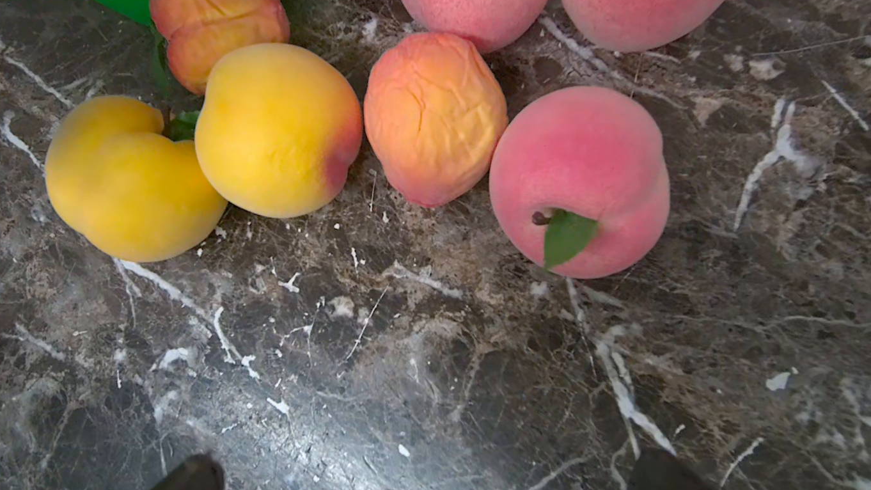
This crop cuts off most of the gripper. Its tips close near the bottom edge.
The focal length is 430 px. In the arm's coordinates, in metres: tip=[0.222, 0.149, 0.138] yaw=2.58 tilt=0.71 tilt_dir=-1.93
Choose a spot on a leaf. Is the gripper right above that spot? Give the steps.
Leaf: pixel (569, 229)
Going straight down, the gripper lands at: (475, 396)
Offset right in the picture ≈ 0.043 m
Offset up in the picture ≈ 0.066 m
Picture right, in the arm's axes = (cos(yaw), sin(yaw)) = (cos(2.58), sin(2.58)) = (-0.846, 0.533)
Picture up, in the arm's axes = (-sin(yaw), cos(yaw)) = (-0.533, -0.846)
Move = offset right × picture right + offset up × picture up = 0.043 × (-0.846, 0.533) + 0.066 × (-0.533, -0.846) = (-0.072, -0.033) m
Goal = tip + move = (0.222, 0.149) + (-0.072, -0.033) = (0.150, 0.116) m
Distance to move = √((-0.072)² + (-0.033)²) = 0.079 m
Lined up (within 0.02 m)? 0.079 ≥ 0.02, so no
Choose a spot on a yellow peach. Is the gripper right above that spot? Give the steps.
Yellow peach: pixel (433, 102)
Going straight down, the gripper lands at: (475, 396)
Offset right in the picture ≈ -0.011 m
Offset up in the picture ≈ 0.118 m
Picture right, in the arm's axes = (cos(yaw), sin(yaw)) = (cos(2.58), sin(2.58)) = (-0.846, 0.533)
Picture up, in the arm's axes = (-sin(yaw), cos(yaw)) = (-0.533, -0.846)
Move = offset right × picture right + offset up × picture up = -0.011 × (-0.846, 0.533) + 0.118 × (-0.533, -0.846) = (-0.054, -0.106) m
Goal = tip + move = (0.222, 0.149) + (-0.054, -0.106) = (0.168, 0.043) m
Distance to move = √((-0.054)² + (-0.106)²) = 0.119 m
Lined up (within 0.02 m)? 0.119 ≥ 0.02, so no
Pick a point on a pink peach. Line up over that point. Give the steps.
Pink peach: pixel (578, 153)
Going straight down, the gripper lands at: (475, 396)
Offset right in the picture ≈ 0.046 m
Offset up in the picture ≈ 0.092 m
Picture right, in the arm's axes = (cos(yaw), sin(yaw)) = (cos(2.58), sin(2.58)) = (-0.846, 0.533)
Picture up, in the arm's axes = (-sin(yaw), cos(yaw)) = (-0.533, -0.846)
Move = offset right × picture right + offset up × picture up = 0.046 × (-0.846, 0.533) + 0.092 × (-0.533, -0.846) = (-0.088, -0.053) m
Goal = tip + move = (0.222, 0.149) + (-0.088, -0.053) = (0.134, 0.096) m
Distance to move = √((-0.088)² + (-0.053)²) = 0.103 m
Lined up before the move (within 0.02 m)? 0.103 ≥ 0.02, so no
